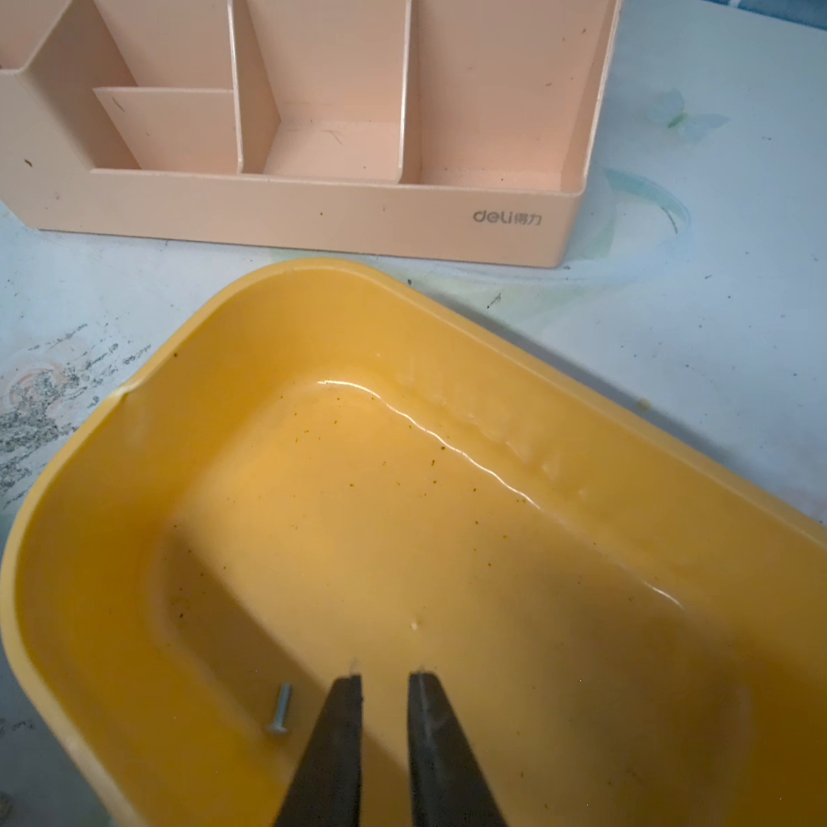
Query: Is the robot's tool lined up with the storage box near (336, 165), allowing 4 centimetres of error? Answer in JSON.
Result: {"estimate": false}
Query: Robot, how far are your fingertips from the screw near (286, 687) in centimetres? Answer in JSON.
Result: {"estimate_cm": 10.1}
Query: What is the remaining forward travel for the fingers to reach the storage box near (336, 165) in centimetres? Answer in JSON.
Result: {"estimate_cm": 22.4}
